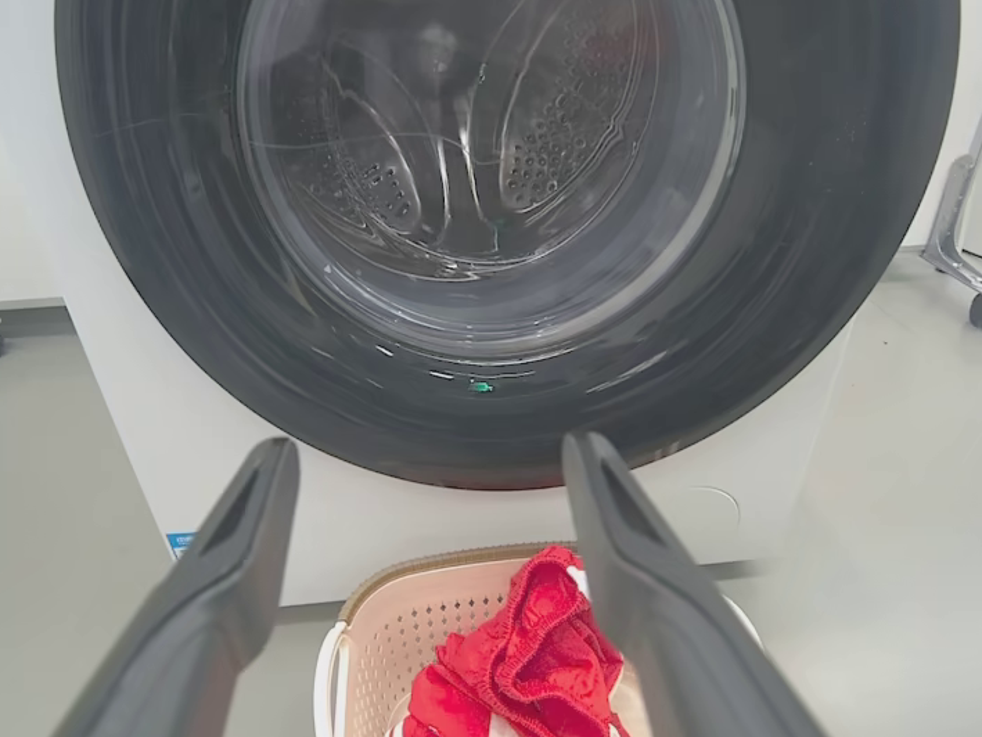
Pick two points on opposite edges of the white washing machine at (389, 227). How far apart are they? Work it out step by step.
True span ≈ 51.6 cm
Edge pixels: (40, 227), (905, 227)
Span in the image = 905 - 40 = 865 px
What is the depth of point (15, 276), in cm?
113.0
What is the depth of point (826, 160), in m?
0.38
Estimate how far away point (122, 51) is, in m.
0.37
